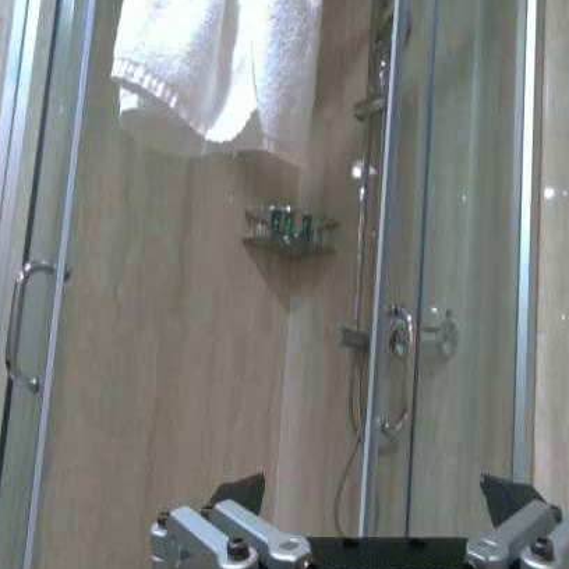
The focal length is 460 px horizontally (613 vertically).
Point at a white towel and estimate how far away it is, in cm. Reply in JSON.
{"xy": [214, 71], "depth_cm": 53.5}
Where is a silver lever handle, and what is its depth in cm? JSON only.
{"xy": [34, 267], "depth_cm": 72.0}
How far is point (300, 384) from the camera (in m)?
1.501
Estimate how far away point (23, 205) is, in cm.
102.0
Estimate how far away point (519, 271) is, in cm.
97.2
